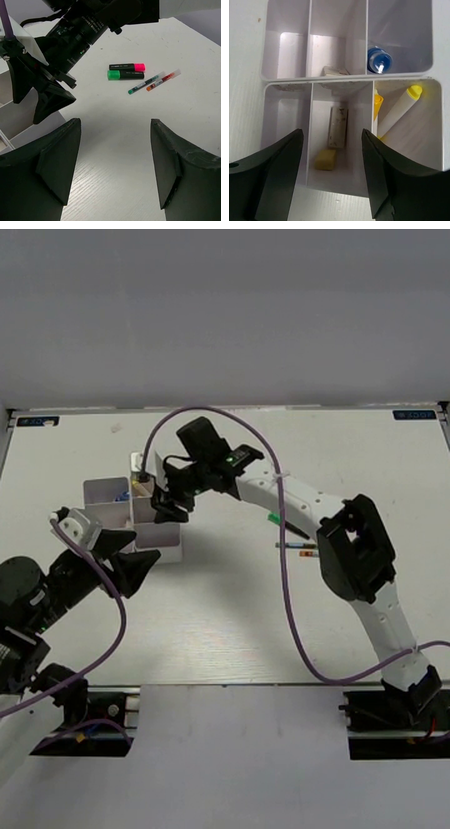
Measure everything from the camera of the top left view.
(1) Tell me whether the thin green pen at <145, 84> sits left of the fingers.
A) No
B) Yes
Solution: A
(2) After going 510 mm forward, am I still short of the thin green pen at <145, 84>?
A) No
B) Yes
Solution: A
